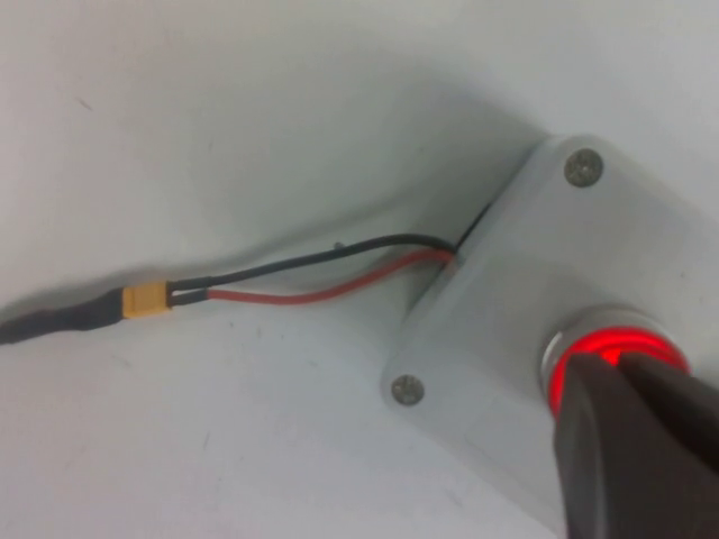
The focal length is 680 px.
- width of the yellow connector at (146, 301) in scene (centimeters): 1
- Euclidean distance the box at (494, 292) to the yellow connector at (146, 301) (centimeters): 13
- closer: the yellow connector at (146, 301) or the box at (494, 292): box
